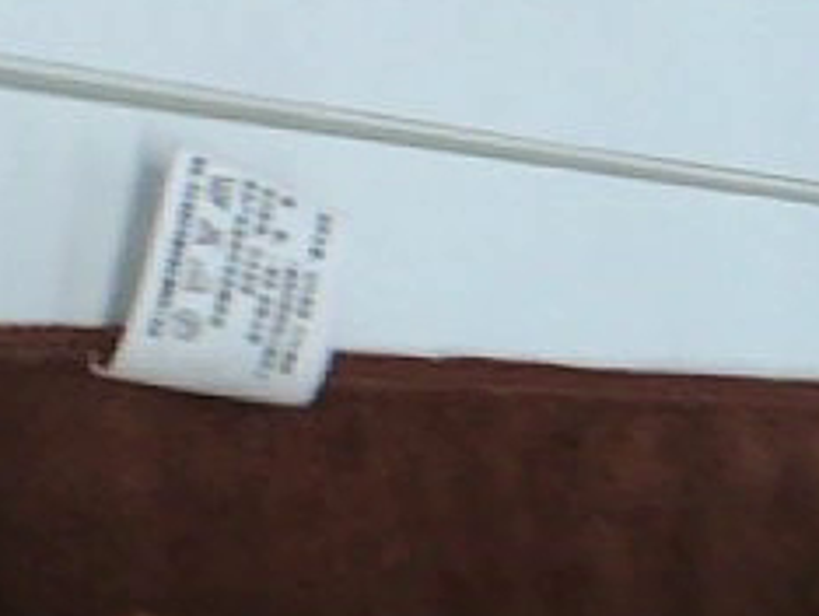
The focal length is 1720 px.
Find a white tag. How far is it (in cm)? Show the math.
Position in the image: (225, 278)
Endpoints: (211, 392), (266, 182)
Span in pixels = √((266 - 211)² + (392 - 182)²) = 217 px
Actual span ≈ 2.9 cm
Distance = focal length · actual span / span in pixels = 1720 · 2.9 / 217 = 23.0 cm
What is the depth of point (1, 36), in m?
0.215
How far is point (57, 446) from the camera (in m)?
0.205
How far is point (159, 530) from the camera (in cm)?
20.8
